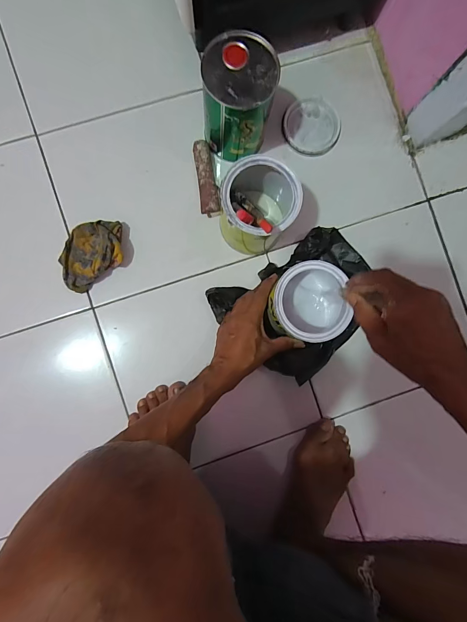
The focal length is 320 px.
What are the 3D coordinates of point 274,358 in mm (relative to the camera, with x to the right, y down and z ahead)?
(61, 70, 478)

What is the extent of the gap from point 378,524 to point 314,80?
74.8cm

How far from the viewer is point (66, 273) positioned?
1.654 feet

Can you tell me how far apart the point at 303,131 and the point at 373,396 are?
463mm

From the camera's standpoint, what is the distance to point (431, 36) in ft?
1.509

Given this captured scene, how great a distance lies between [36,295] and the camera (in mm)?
618

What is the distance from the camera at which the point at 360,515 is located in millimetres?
535

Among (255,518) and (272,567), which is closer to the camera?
(272,567)

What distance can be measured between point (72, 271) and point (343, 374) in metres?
0.465

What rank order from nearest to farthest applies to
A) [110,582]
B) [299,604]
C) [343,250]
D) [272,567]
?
[110,582]
[299,604]
[272,567]
[343,250]

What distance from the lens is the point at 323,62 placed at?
557mm

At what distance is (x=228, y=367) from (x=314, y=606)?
0.248m

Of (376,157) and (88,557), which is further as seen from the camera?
(376,157)

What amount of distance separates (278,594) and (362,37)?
818 mm

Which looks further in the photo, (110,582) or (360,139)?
(360,139)

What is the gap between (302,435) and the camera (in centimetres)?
52.6

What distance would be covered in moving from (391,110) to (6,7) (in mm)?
620

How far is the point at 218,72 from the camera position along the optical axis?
15.92 inches

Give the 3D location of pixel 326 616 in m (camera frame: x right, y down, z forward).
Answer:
(0.077, 0.253, 0.265)

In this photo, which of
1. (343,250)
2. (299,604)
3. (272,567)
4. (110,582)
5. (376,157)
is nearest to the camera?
(110,582)

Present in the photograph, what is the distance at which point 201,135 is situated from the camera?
54.4 cm

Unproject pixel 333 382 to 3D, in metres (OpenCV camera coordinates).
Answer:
(0.166, 0.119, 0.535)

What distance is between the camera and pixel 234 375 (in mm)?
430
